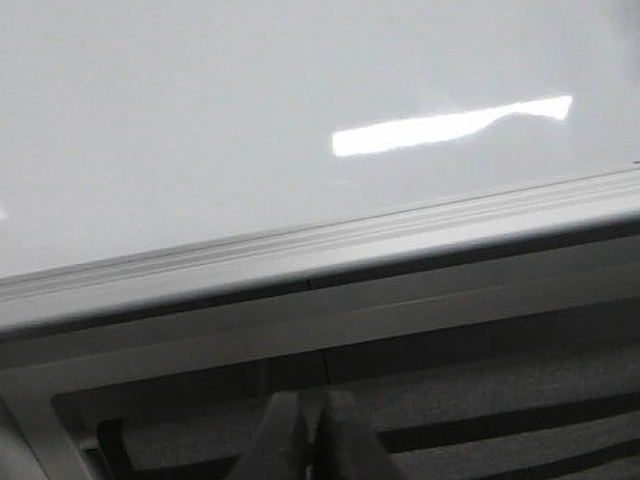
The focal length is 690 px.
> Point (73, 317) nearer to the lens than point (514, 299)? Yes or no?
yes
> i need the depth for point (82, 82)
Estimated at 9.8 in.
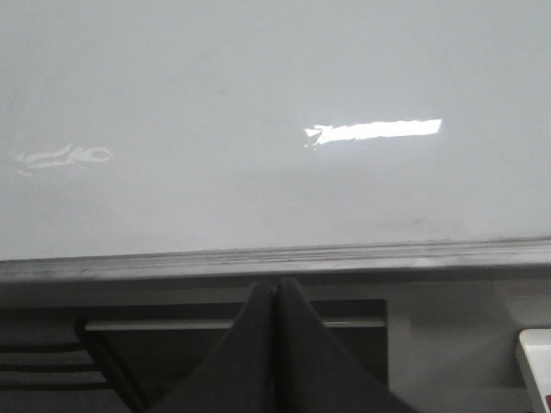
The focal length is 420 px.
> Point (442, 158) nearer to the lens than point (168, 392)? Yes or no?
yes
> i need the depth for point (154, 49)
Estimated at 11.8 in.
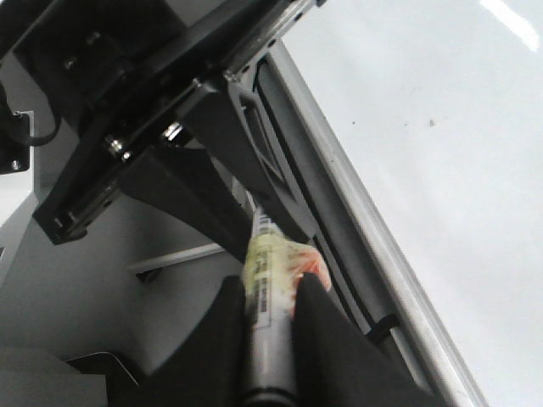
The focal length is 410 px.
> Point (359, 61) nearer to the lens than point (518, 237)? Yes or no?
no
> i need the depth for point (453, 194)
Estimated at 11.2 in.
